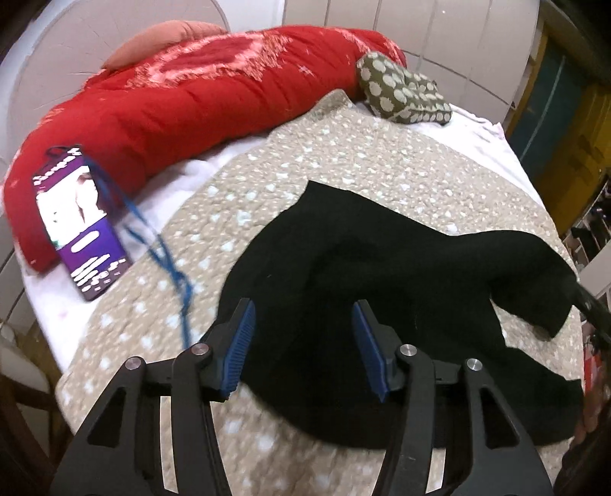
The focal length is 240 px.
* **camera-to-surface at <155, 215> distance:** 0.246 m
* **depth at the surface at <366, 358>:** 0.089 m
* **depth to the surface at <144, 97>:** 0.211 m
* **farther from lens, the surface at <227, 388> or the surface at <156, 358>:** the surface at <156, 358>
* **more remote of the surface at <480, 214> and the surface at <244, 414>:** the surface at <480, 214>
* **distance between the surface at <155, 215> and the surface at <366, 358>:** 0.275 m
